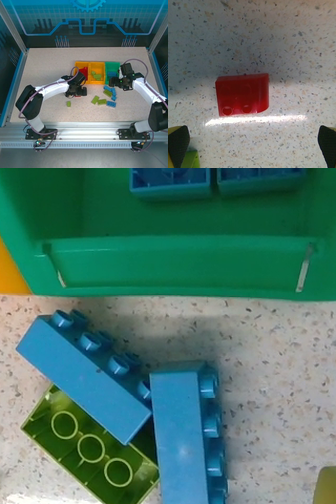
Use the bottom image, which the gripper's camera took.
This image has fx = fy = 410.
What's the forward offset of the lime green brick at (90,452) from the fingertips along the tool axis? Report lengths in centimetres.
8 cm
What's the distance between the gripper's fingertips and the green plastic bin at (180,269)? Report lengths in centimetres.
8 cm
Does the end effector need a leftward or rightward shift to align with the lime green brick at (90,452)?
Left
